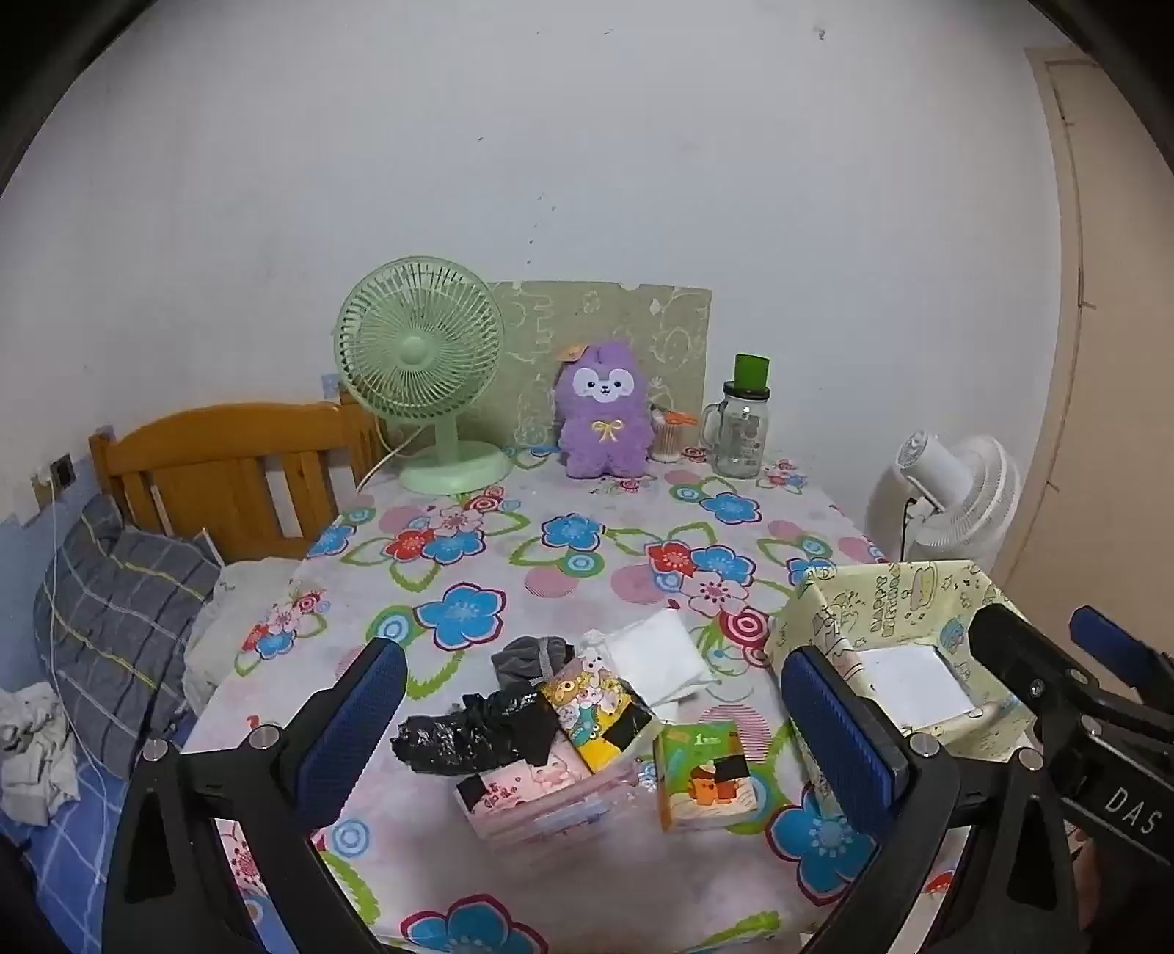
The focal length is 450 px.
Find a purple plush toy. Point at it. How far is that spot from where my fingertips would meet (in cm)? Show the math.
Where the fingertips would meet: pixel (591, 630), depth ≈ 13.1 cm
Purple plush toy: pixel (601, 392), depth ≈ 64.6 cm
Ahead = object depth − fingertip depth = 64.6 − 13.1 = 51.5 cm
Right of the fingertips ≈ 1.4 cm
Down from the fingertips ≈ -21.1 cm
Straight-line distance = √(ahead² + right² + down²) = √(51.5² + 1.4² + (-21.1)²) = 55.7 cm
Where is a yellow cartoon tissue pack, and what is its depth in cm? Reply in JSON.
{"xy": [703, 773], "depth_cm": 23.4}
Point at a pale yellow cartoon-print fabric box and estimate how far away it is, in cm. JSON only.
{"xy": [947, 604], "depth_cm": 31.0}
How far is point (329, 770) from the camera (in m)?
0.063
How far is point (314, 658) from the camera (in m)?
0.328
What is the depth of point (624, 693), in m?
0.264
